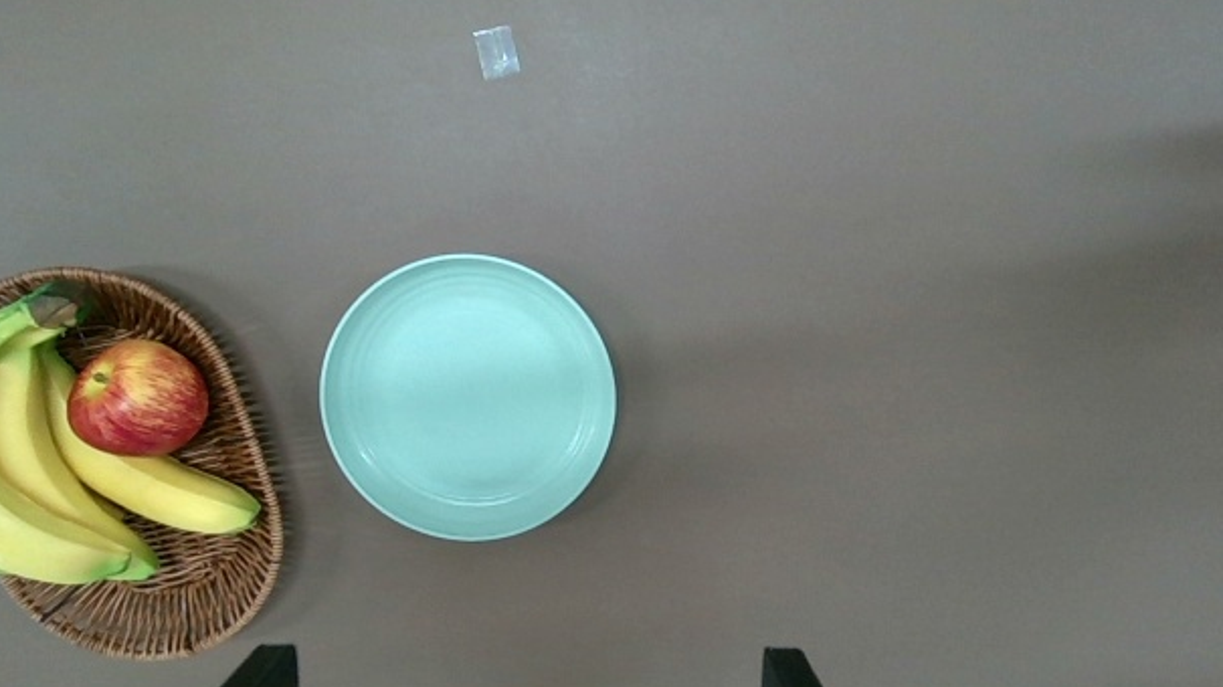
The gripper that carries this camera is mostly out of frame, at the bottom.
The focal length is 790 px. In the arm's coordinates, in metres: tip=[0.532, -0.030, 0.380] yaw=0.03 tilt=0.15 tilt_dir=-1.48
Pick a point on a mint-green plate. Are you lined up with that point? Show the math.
Mint-green plate: at (465, 380)
Where the gripper would land: (561, 329)
Gap right in the picture ≈ -0.066 m
Gap up in the picture ≈ -0.035 m
Picture right, in the arm's axes = (cos(yaw), sin(yaw)) = (cos(0.03), sin(0.03)) = (1.000, 0.030)
Picture up, in the arm's axes = (-sin(yaw), cos(yaw)) = (-0.030, 1.000)
Move = gap right × picture right + gap up × picture up = -0.066 × (1.000, 0.030) + (-0.035) × (-0.030, 1.000) = (-0.065, -0.037) m
New position = tip + move = (0.532, -0.030) + (-0.065, -0.037) = (0.467, -0.067) m
Distance to move = √((-0.065)² + (-0.037)²) = 0.075 m
Lined up (within 0.02 m)? 0.075 ≥ 0.02, so no
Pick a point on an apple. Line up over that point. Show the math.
Apple: at (138, 401)
Where the gripper would land: (561, 329)
Gap right in the picture ≈ -0.253 m
Gap up in the picture ≈ -0.025 m
Picture right, in the arm's axes = (cos(yaw), sin(yaw)) = (cos(0.03), sin(0.03)) = (1.000, 0.030)
Picture up, in the arm's axes = (-sin(yaw), cos(yaw)) = (-0.030, 1.000)
Move = gap right × picture right + gap up × picture up = -0.253 × (1.000, 0.030) + (-0.025) × (-0.030, 1.000) = (-0.252, -0.033) m
New position = tip + move = (0.532, -0.030) + (-0.252, -0.033) = (0.280, -0.063) m
Distance to move = √((-0.252)² + (-0.033)²) = 0.254 m
Lined up to begin with (within 0.02 m)? 0.254 ≥ 0.02, so no
